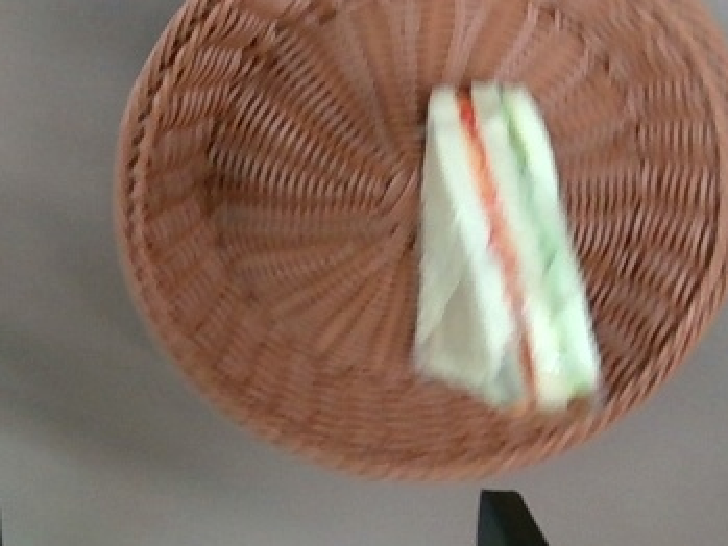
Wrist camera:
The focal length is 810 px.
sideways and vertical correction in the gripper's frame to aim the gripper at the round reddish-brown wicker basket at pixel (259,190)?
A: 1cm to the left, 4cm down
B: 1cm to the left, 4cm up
B: 1cm to the left, 4cm up
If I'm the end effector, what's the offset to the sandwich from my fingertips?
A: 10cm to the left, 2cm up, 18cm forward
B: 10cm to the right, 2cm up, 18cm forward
B: 10cm to the right, 2cm up, 18cm forward
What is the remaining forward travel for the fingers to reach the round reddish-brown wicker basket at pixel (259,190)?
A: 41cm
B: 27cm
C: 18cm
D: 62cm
B: 27cm
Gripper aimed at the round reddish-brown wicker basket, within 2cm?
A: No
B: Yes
A: No
